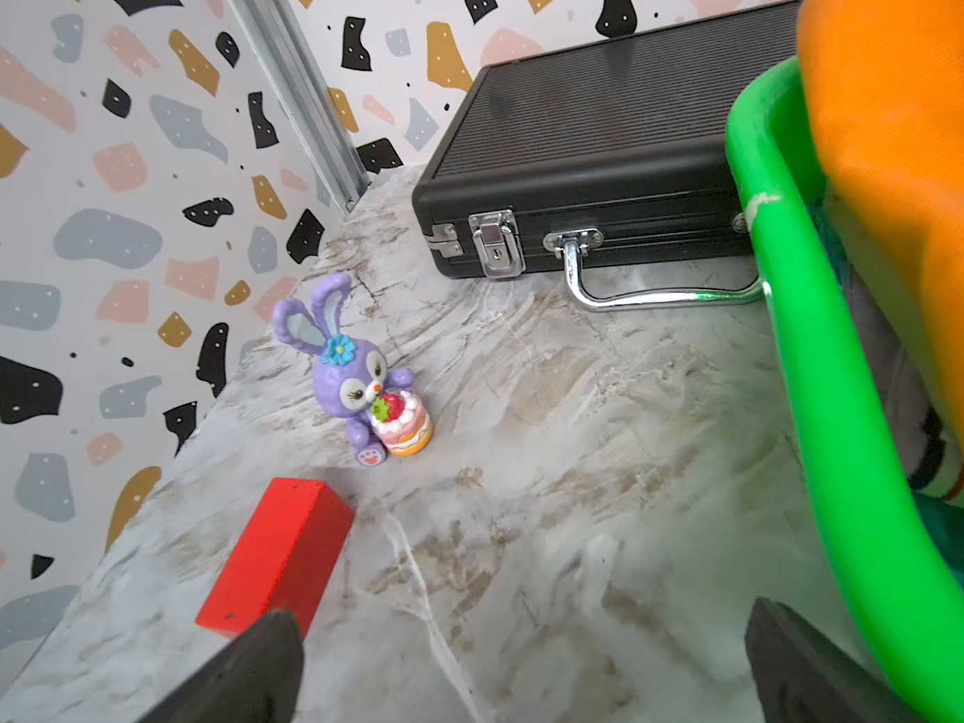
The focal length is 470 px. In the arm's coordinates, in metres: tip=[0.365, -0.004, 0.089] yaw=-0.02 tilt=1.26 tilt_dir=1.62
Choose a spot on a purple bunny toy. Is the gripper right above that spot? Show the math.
Purple bunny toy: pixel (357, 380)
Where the gripper would land: (576, 708)
Offset right in the image ≈ -0.085 m
Offset up in the image ≈ 0.109 m
Image right, in the arm's axes = (cos(yaw), sin(yaw)) = (cos(-0.02), sin(-0.02)) = (1.000, -0.020)
Image up, in the arm's axes = (-sin(yaw), cos(yaw)) = (0.020, 1.000)
Move = offset right · image right + offset up · image up = -0.085 · (1.000, -0.020) + 0.109 · (0.020, 1.000) = (-0.083, 0.111) m
Goal = tip + move = (0.365, -0.004) + (-0.083, 0.111) = (0.282, 0.107) m
Distance to move = √((-0.083)² + 0.111²) = 0.139 m
Lined up (within 0.02 m)? 0.139 ≥ 0.02, so no
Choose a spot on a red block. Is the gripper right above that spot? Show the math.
Red block: pixel (282, 561)
Where the gripper would land: (576, 708)
Offset right in the image ≈ -0.106 m
Offset up in the image ≈ 0.043 m
Image right, in the arm's axes = (cos(yaw), sin(yaw)) = (cos(-0.02), sin(-0.02)) = (1.000, -0.020)
Image up, in the arm's axes = (-sin(yaw), cos(yaw)) = (0.020, 1.000)
Move = offset right · image right + offset up · image up = -0.106 · (1.000, -0.020) + 0.043 · (0.020, 1.000) = (-0.105, 0.045) m
Goal = tip + move = (0.365, -0.004) + (-0.105, 0.045) = (0.260, 0.041) m
Distance to move = √((-0.105)² + 0.045²) = 0.114 m
Lined up (within 0.02 m)? 0.114 ≥ 0.02, so no
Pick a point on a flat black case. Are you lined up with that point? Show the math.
Flat black case: pixel (588, 149)
Where the gripper would land: (576, 708)
Offset right in the image ≈ 0.033 m
Offset up in the image ≈ 0.224 m
Image right, in the arm's axes = (cos(yaw), sin(yaw)) = (cos(-0.02), sin(-0.02)) = (1.000, -0.020)
Image up, in the arm's axes = (-sin(yaw), cos(yaw)) = (0.020, 1.000)
Move = offset right · image right + offset up · image up = 0.033 · (1.000, -0.020) + 0.224 · (0.020, 1.000) = (0.037, 0.223) m
Goal = tip + move = (0.365, -0.004) + (0.037, 0.223) = (0.402, 0.219) m
Distance to move = √(0.037² + 0.223²) = 0.226 m
Lined up (within 0.02 m)? 0.226 ≥ 0.02, so no
